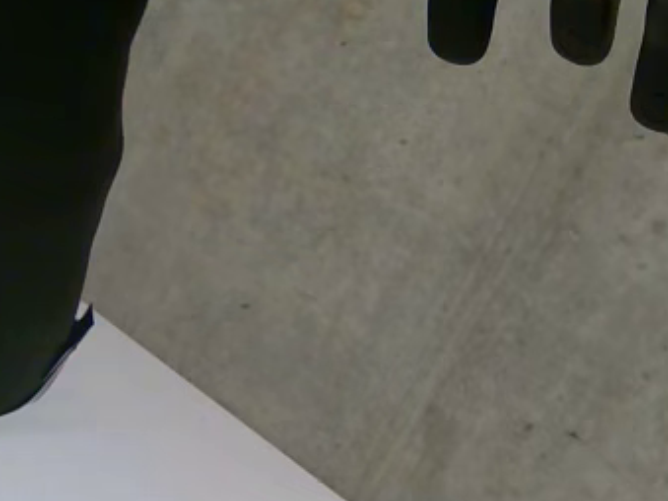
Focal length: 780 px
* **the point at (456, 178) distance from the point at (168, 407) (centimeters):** 34
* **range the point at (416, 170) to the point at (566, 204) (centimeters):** 15
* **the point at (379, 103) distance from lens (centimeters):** 75
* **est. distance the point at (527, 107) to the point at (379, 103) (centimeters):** 15
